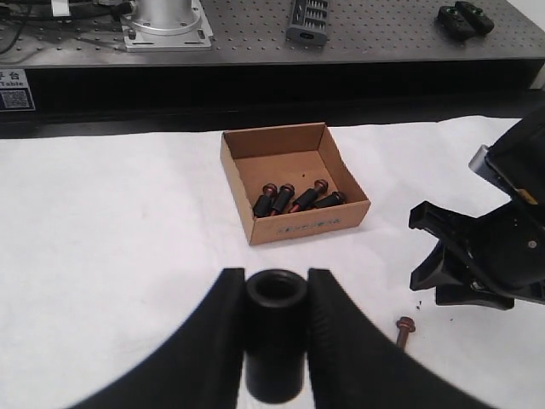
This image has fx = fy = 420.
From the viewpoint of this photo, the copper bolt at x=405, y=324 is 46 centimeters away.
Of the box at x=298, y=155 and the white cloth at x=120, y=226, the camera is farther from the box.
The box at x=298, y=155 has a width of 16 centimeters.
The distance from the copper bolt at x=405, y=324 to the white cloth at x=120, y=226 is 34 centimeters.
